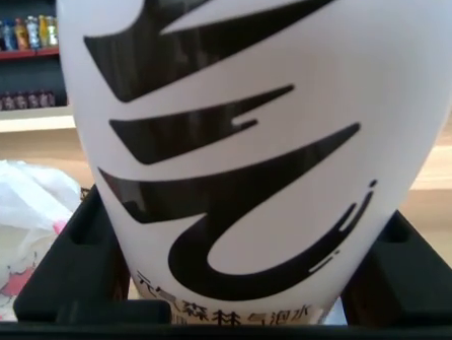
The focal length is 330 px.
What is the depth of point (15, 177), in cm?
38.6
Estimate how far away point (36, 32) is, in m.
1.77
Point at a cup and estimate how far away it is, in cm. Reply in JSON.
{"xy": [264, 86], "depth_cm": 4.9}
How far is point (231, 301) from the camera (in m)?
0.07
